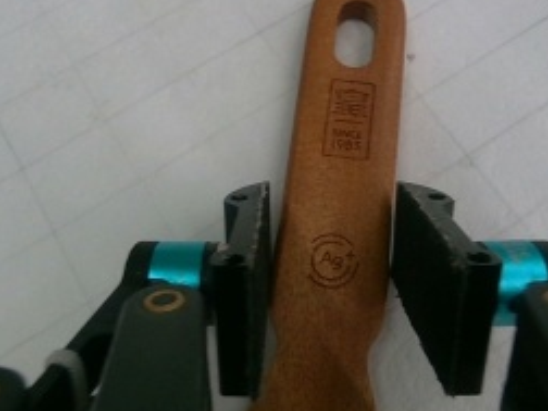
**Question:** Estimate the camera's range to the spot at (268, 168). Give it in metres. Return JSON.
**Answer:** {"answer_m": 0.117}

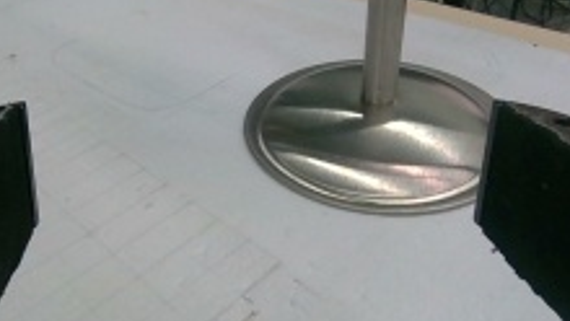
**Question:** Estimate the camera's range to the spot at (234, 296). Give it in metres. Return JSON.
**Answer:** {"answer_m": 0.234}

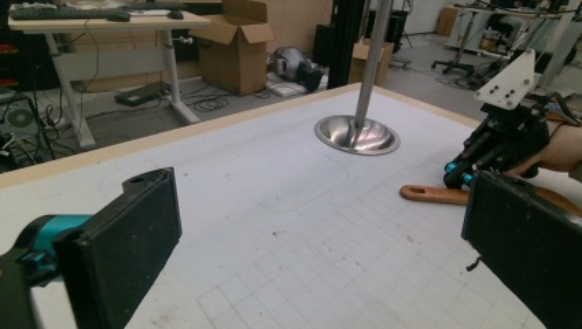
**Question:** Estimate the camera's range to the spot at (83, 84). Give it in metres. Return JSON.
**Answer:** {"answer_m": 2.241}

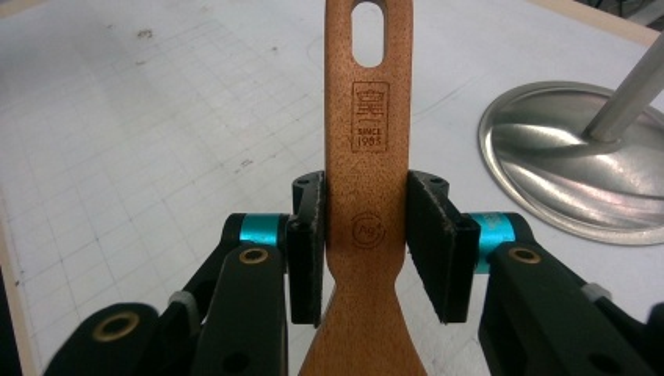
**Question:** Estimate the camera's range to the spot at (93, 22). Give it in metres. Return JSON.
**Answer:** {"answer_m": 0.396}

